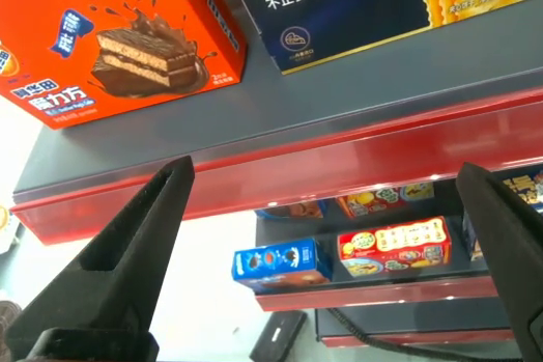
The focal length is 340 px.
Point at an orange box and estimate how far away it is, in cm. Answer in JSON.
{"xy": [89, 60], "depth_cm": 20.6}
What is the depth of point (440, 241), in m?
0.446
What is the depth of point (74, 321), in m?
0.068
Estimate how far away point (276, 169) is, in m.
0.202
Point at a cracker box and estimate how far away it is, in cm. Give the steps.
Location: (407, 245)
Edges: (340, 258), (450, 238)
Apparent span = sqrt((450 - 340)**2 + (258 - 238)**2) = 112 px
Physical span ~ 14.9 cm
Distance from the camera = focal length * physical span / apparent span = 340 * 14.9 / 112 = 45.2 cm
